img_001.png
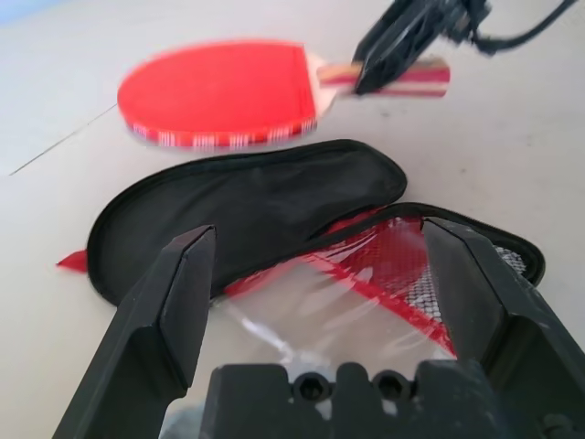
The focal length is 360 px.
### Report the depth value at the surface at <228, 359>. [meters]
~0.225 metres

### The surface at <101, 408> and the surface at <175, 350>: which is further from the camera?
The surface at <175, 350>

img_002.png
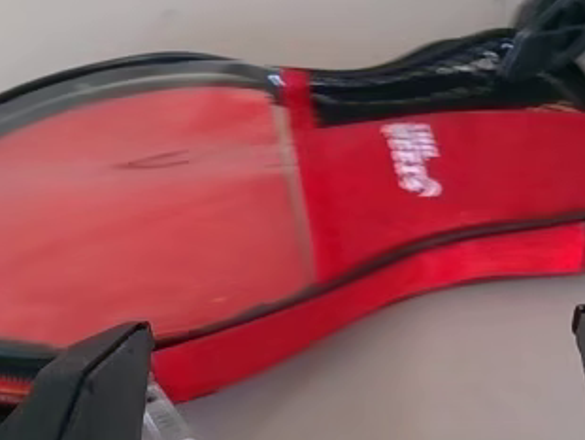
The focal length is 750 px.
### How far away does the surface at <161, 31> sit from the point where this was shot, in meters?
~0.404 metres

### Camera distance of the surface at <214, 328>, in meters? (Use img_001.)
~0.241 metres

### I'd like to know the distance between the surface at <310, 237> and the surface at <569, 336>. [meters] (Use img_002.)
~0.095 metres

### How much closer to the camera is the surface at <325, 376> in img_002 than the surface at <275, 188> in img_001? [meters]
0.094 metres

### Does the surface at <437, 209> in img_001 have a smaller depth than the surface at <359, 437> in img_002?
No

